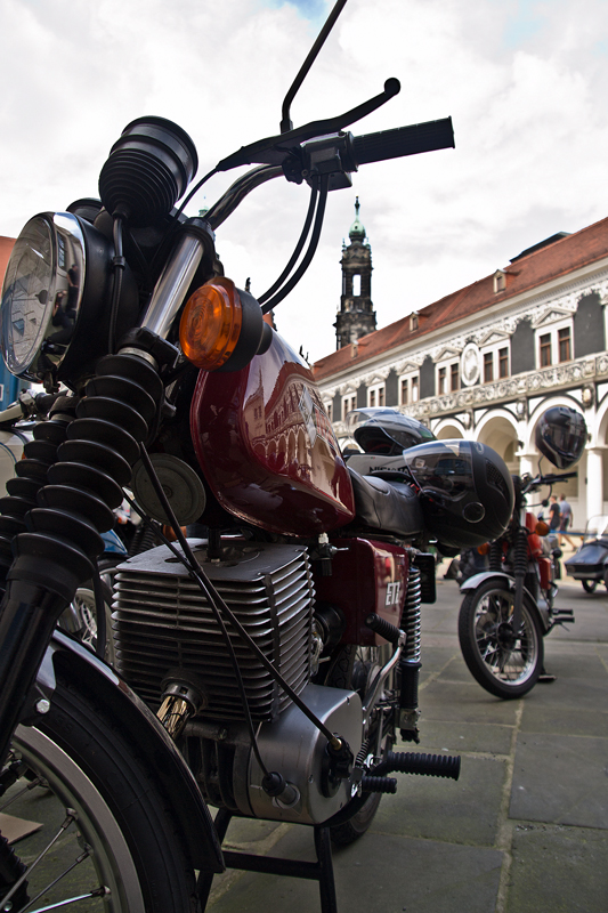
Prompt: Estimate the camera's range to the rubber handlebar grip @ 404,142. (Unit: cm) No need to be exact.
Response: Depth: 98 cm.

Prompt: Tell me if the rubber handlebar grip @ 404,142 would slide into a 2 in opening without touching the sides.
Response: Yep.

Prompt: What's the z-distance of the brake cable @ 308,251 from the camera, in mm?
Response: 993 mm or so.

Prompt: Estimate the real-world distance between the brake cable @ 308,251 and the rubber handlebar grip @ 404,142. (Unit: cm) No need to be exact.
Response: About 16 cm apart.

